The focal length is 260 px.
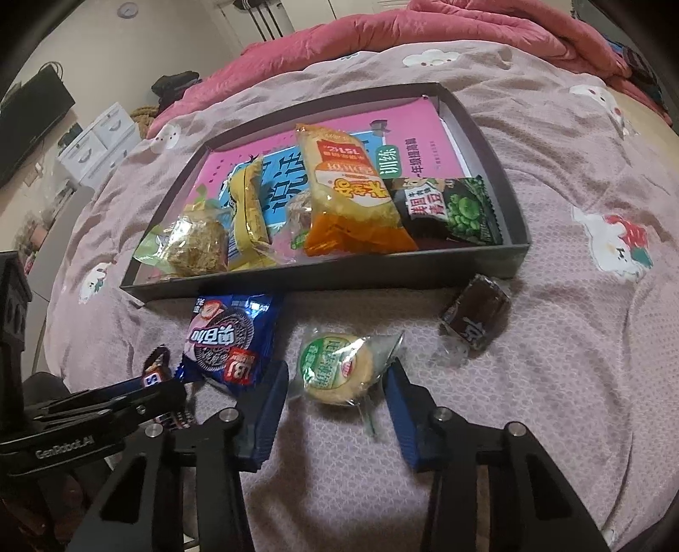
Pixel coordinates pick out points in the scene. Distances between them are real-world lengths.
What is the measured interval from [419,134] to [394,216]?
14.8cm

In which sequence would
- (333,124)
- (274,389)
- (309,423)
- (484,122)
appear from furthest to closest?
(333,124) → (484,122) → (309,423) → (274,389)

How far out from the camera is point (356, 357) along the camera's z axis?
0.357ft

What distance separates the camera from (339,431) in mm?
112

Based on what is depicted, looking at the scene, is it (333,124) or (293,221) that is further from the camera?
(333,124)

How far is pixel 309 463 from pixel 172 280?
140mm

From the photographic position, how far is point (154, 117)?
3.631 ft

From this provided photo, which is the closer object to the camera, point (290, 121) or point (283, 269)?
point (283, 269)

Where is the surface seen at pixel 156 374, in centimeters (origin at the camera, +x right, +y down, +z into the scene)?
(-12.3, 5.3, 14.1)

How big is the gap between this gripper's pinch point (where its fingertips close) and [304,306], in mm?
42

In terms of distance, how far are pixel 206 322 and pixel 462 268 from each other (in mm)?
144

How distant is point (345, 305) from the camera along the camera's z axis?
0.14m

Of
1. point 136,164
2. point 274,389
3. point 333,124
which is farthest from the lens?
point 136,164

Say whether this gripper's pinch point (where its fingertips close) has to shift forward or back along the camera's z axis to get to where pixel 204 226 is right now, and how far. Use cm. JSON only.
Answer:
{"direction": "forward", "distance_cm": 3.3}

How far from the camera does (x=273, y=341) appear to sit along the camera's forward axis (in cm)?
13.7

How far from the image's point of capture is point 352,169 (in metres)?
0.11

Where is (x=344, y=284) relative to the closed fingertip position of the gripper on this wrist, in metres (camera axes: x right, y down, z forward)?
(0.003, -0.043, 0.007)

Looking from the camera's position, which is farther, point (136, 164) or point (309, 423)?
point (136, 164)

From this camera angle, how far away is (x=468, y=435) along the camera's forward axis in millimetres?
65

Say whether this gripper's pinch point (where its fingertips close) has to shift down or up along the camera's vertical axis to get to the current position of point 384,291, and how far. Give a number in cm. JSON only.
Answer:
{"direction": "up", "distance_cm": 4.0}

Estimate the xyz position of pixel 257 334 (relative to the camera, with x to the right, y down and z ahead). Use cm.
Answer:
(-4.1, 2.0, 13.2)

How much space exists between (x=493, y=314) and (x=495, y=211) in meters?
0.07

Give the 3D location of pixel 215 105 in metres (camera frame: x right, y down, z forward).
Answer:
(-0.266, -0.421, 0.410)

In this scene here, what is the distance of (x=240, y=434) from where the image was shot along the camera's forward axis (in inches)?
2.81

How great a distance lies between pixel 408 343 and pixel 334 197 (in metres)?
0.08

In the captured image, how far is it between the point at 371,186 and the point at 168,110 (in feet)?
2.85

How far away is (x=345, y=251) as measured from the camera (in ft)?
0.36
